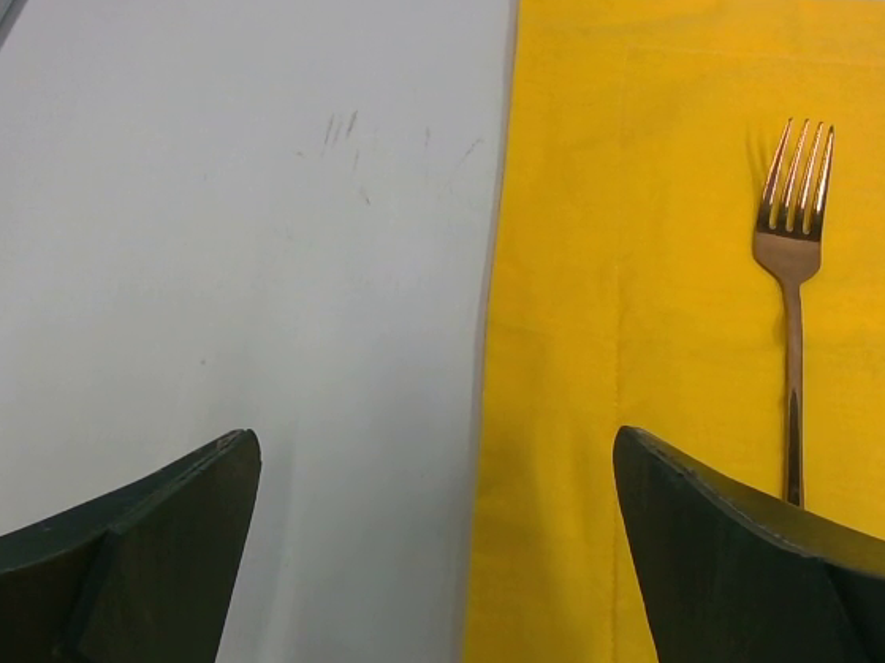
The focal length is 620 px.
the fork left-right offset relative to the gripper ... right: 5.2 inches
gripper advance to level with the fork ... 4.2 inches
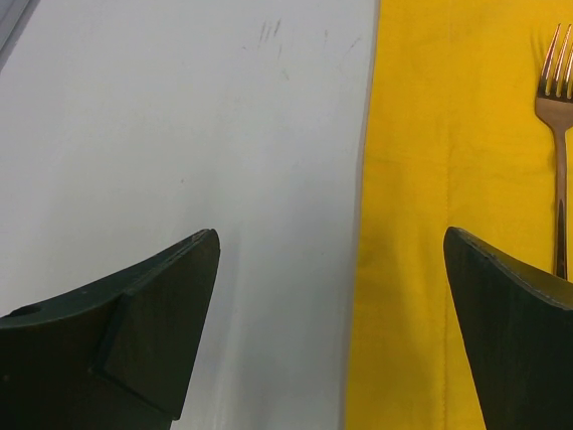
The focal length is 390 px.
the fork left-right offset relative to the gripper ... right: 5.1 inches
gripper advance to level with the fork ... 4.1 inches
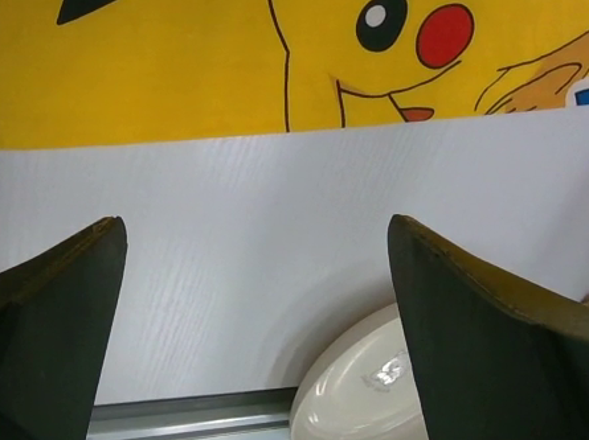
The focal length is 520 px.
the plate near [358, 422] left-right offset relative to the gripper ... right: 3.6 inches
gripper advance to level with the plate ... 1.4 inches
